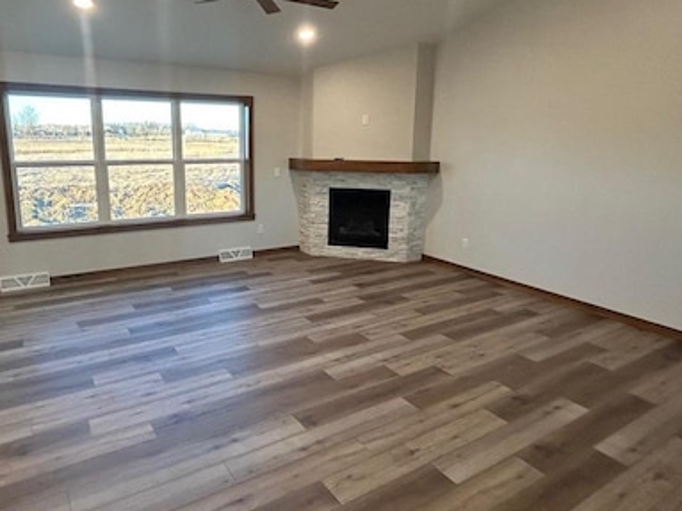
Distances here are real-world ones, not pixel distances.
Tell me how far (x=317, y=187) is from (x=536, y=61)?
2.96 meters

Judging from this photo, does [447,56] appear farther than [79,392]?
Yes

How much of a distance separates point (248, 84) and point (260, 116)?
1.46ft

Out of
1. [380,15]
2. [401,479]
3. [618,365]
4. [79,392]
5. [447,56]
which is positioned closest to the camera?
[401,479]

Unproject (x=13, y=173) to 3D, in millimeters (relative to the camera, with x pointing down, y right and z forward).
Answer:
(-884, -3503, 4148)

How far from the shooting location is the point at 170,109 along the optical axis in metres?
5.02

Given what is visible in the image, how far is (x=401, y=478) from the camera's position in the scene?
6.88 ft

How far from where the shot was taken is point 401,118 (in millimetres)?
5395

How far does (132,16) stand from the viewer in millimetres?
3589

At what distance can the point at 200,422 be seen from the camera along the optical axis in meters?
2.36

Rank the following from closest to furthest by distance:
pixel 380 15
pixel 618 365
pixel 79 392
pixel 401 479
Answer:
pixel 401 479 < pixel 79 392 < pixel 618 365 < pixel 380 15

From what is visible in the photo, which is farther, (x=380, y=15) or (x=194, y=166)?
(x=194, y=166)

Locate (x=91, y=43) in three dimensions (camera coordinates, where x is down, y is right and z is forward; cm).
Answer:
(-217, -256, 396)

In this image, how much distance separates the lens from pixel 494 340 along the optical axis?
3.55 meters

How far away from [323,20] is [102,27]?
218cm

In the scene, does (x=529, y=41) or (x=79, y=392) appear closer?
(x=79, y=392)

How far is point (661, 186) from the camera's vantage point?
12.2 ft

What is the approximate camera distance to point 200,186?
18.0 feet

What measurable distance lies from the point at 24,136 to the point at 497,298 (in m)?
5.25

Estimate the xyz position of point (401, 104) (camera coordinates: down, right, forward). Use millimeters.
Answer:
(-1937, 711, 5361)

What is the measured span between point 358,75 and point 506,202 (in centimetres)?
249

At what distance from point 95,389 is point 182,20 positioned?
3.34 m

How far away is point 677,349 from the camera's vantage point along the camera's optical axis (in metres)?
3.59
